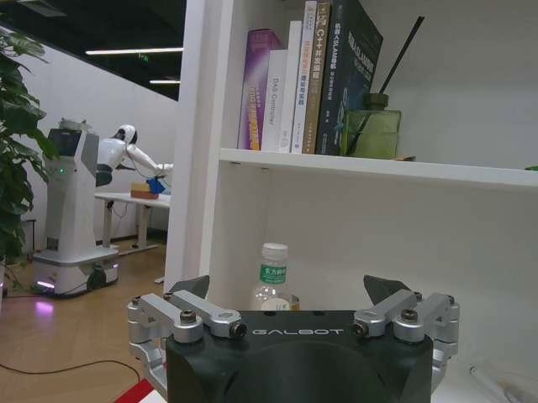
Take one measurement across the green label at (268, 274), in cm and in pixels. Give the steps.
Actual size ~ 3.8 cm
Endpoints: (260, 273), (285, 276)
Size in the image = sqrt((285 - 260)**2 + (276 - 273)**2) = 25 px
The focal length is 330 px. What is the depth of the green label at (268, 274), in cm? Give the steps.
Depth = focal length * actual size / size in the image = 330 * 3.8 / 25 = 50.2 cm
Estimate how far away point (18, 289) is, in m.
2.53
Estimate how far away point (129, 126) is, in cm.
299.0
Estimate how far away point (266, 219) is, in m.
0.72
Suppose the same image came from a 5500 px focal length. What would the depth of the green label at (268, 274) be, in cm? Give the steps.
Depth = focal length * actual size / size in the image = 5500 * 3.8 / 25 = 836.0 cm
